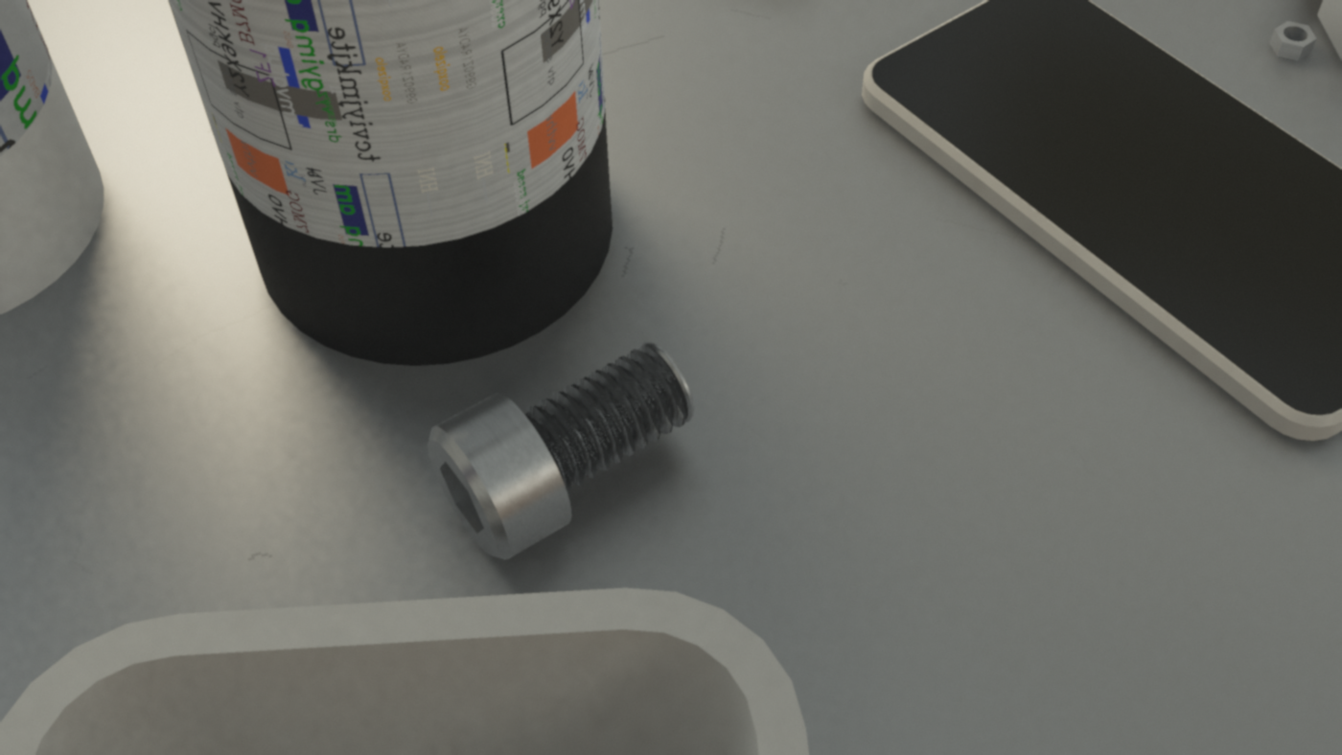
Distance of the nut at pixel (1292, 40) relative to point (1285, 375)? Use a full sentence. From point (1285, 375) to the nut at pixel (1292, 40) it is 4.8 inches.
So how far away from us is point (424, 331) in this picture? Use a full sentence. Relative to the camera, point (424, 331) sits at a depth of 13.4 inches.
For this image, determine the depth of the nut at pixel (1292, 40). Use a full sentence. The camera depth at the nut at pixel (1292, 40) is 16.1 inches.
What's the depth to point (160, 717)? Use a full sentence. Relative to the camera, point (160, 717) sits at a depth of 8.6 inches.
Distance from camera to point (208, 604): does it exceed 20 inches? nope
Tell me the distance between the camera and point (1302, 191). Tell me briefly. The camera sees point (1302, 191) at a depth of 14.5 inches.
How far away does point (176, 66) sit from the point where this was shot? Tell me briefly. Point (176, 66) is at a depth of 16.4 inches.
